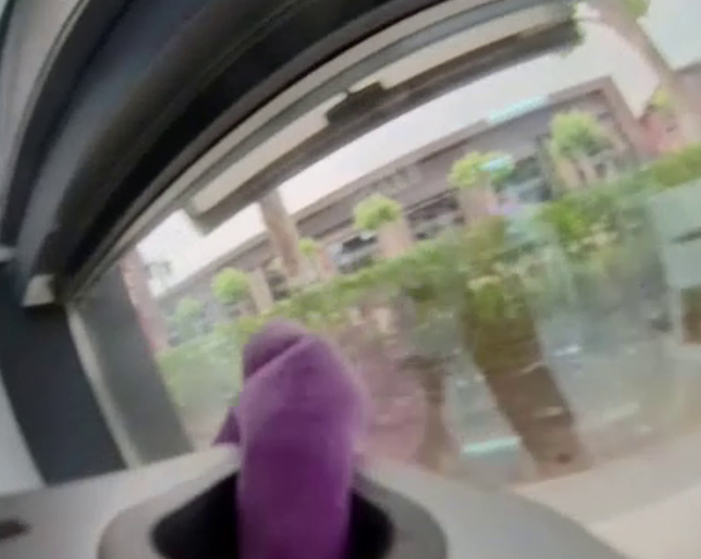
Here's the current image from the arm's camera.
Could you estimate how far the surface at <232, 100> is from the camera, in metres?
The depth is 0.133 metres.
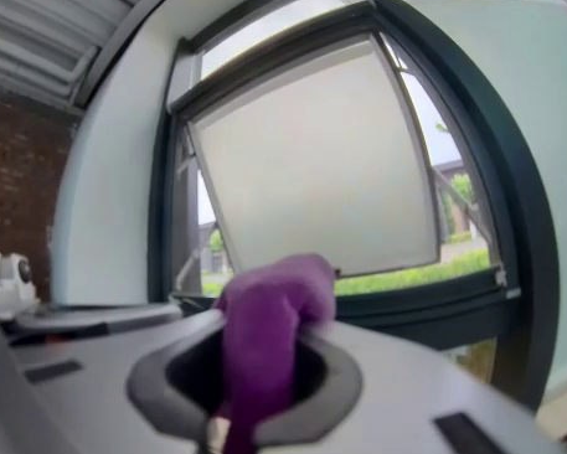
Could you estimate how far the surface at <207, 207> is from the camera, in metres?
The depth is 0.769 metres.
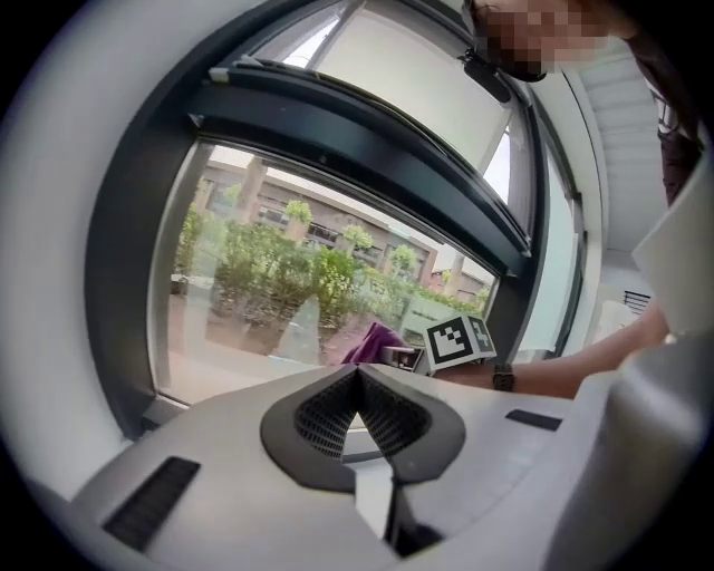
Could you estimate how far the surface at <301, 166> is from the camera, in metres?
The depth is 0.246 metres.
